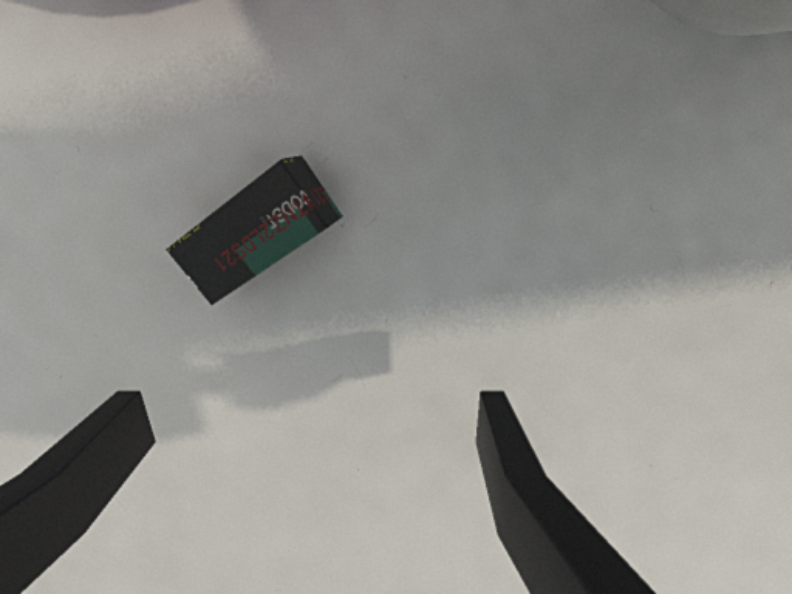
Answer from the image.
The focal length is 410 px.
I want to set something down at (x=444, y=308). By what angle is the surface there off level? about 0 deg
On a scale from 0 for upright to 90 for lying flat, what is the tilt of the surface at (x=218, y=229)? about 90 deg
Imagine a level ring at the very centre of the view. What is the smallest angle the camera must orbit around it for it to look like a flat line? about 66 deg
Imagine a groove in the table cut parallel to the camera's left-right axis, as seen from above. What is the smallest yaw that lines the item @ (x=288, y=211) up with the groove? about 33 deg
